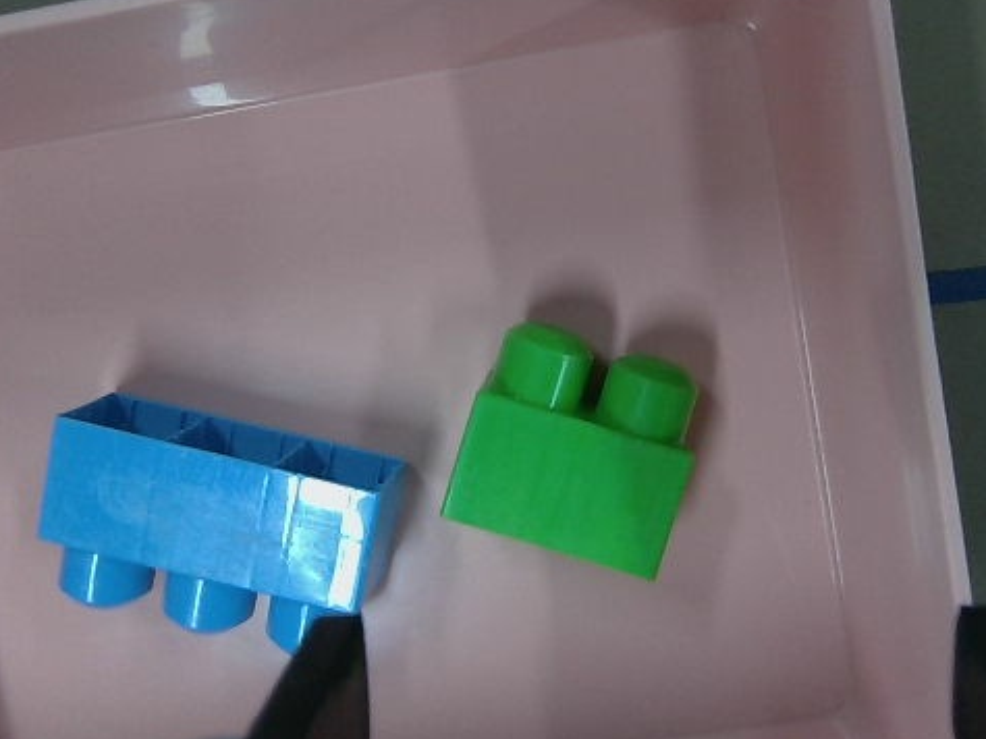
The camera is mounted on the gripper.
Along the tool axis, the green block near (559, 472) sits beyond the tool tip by 10.9 cm.
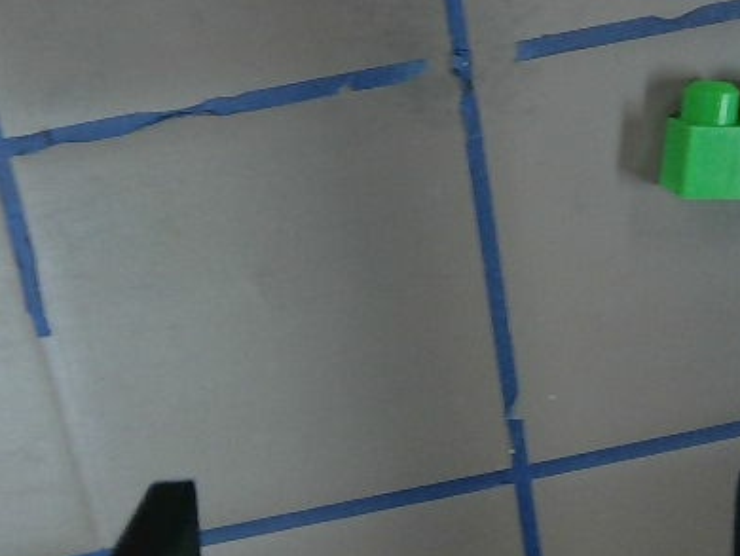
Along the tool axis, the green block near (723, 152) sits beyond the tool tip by 27.8 cm.
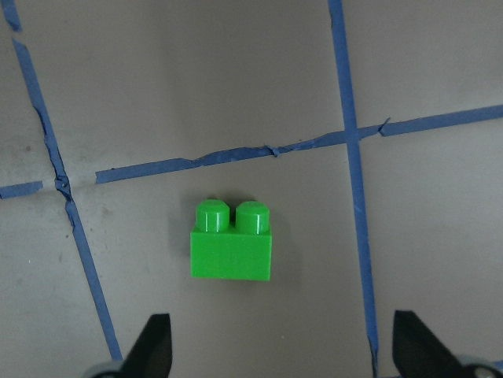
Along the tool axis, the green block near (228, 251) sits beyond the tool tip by 12.0 cm.
